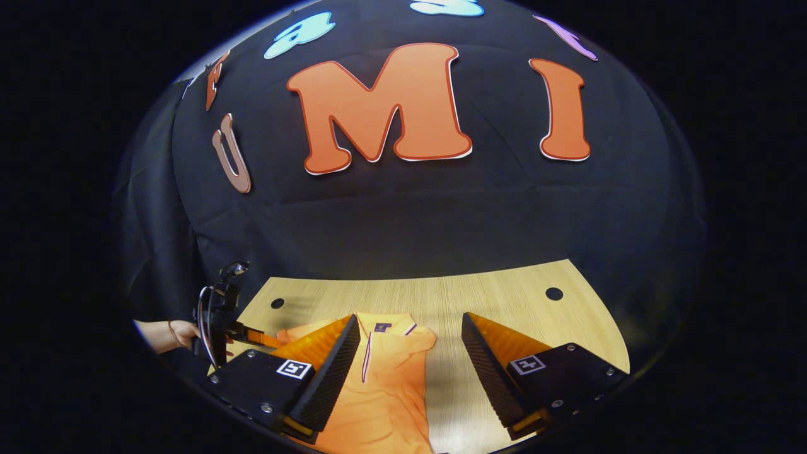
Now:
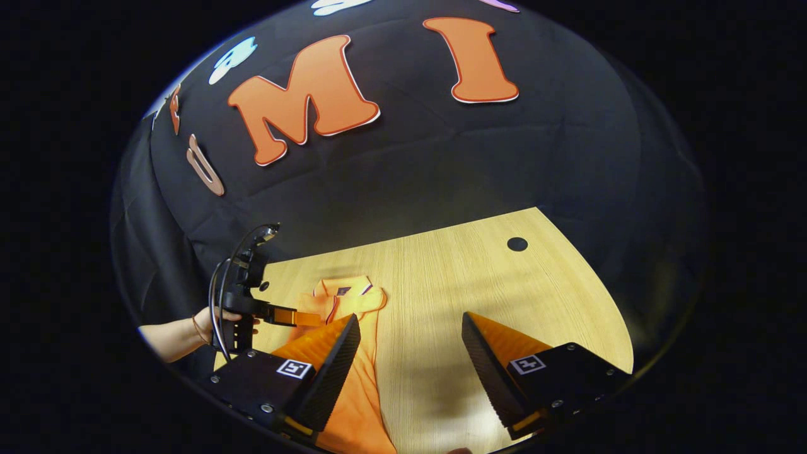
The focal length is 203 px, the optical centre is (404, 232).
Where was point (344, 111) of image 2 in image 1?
[435, 137]
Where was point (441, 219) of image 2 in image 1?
[487, 263]
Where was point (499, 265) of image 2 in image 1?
[539, 313]
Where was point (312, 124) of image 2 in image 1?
[392, 141]
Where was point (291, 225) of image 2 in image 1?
[325, 245]
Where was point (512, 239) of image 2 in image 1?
[550, 289]
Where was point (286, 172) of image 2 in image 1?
[340, 188]
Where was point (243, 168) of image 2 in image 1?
[284, 169]
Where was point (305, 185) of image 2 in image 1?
[359, 207]
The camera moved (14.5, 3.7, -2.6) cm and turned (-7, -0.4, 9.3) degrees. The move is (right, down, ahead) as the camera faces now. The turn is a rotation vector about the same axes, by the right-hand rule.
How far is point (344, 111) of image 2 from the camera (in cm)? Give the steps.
In image 1: (435, 137)
Lens distortion: too large to triangulate
Depth by eye ≈ 33.7 cm
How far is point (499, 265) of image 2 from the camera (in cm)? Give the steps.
In image 1: (539, 313)
Lens distortion: too large to triangulate
Depth by eye ≈ 41.9 cm
